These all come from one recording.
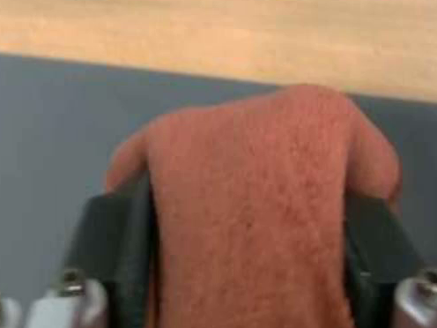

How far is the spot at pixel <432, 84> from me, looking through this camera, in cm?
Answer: It's roughly 41.0 cm from the lens.
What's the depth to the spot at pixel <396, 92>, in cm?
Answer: The spot at pixel <396, 92> sits about 39.6 cm away.
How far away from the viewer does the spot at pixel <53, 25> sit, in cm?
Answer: I'd estimate 46.2 cm.
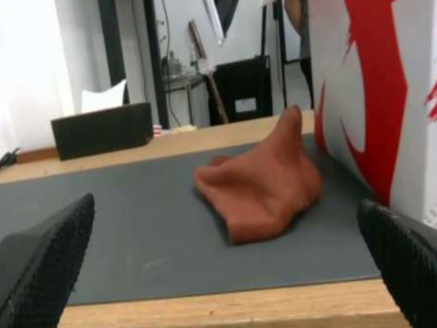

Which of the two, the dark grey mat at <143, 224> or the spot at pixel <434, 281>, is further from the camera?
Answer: The dark grey mat at <143, 224> sits farther back.
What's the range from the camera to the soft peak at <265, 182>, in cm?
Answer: About 30.4 cm.
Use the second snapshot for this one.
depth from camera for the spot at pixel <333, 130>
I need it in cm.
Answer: 39.8 cm.
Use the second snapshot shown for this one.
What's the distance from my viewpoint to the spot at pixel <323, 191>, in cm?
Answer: Estimated at 34.7 cm.
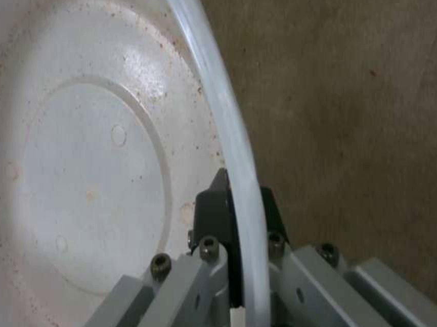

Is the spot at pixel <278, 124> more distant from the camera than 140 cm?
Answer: no
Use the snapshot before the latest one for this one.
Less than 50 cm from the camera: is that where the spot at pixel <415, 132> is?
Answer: yes
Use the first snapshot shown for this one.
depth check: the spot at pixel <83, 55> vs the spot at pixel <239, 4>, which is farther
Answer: the spot at pixel <239, 4>
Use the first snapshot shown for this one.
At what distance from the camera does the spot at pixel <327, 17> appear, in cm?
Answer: Close to 51.6 cm.
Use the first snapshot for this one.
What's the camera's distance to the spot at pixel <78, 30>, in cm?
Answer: Depth: 45.4 cm.
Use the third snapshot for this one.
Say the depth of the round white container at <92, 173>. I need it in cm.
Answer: About 18.0 cm.
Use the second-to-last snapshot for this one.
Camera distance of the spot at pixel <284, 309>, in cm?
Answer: About 20.0 cm from the camera.
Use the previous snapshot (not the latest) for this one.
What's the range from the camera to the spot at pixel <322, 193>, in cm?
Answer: Depth: 33.6 cm.
